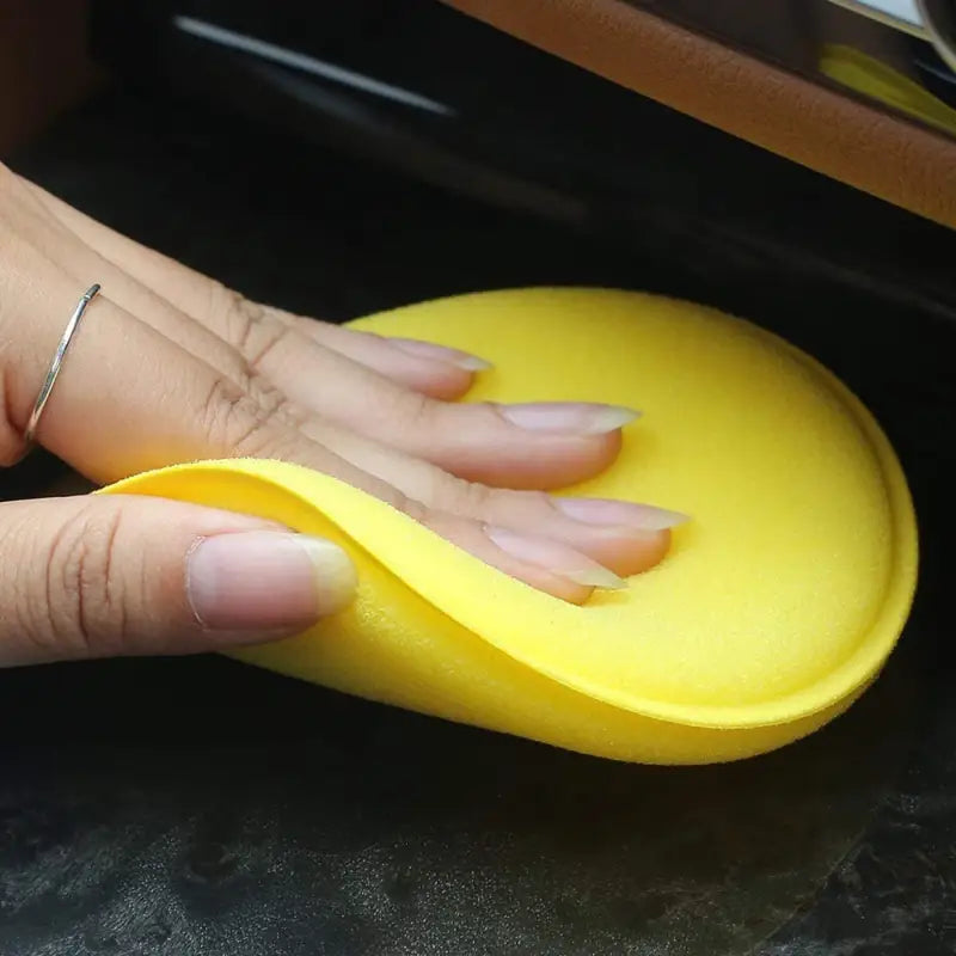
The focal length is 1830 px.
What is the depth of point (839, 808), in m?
0.214
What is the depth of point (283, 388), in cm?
24.5
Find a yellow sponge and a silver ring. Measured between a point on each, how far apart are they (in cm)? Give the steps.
Yellow sponge: at (674, 624), depth ≈ 21.0 cm
Silver ring: at (57, 363), depth ≈ 22.1 cm
Difference across the image ≈ 7.9 cm
Depth difference = 22.1 − 21.0 = 1.1 cm
Total distance = √(difference across the image² + depth difference²) = √(7.9² + 1.1²) = 8.0 cm
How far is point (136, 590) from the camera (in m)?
0.201
